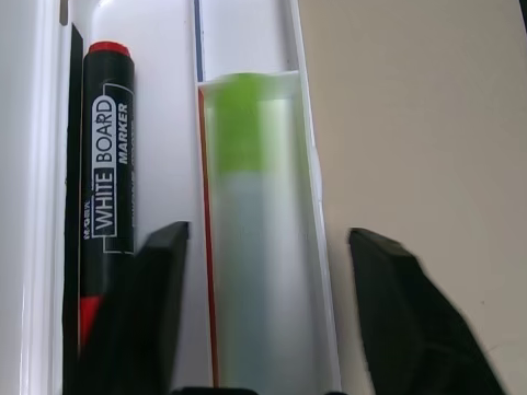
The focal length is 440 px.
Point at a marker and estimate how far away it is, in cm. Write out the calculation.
Position in the image: (109, 66)
Endpoints: (82, 194), (134, 194)
Apparent size = 134 - 82 = 52 px
Actual size: about 1.7 cm
Depth = focal length * actual size / apparent size = 440 * 1.7 / 52 = 14.4 cm
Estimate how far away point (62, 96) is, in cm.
15.6
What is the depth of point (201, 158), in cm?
15.8
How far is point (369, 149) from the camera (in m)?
0.158
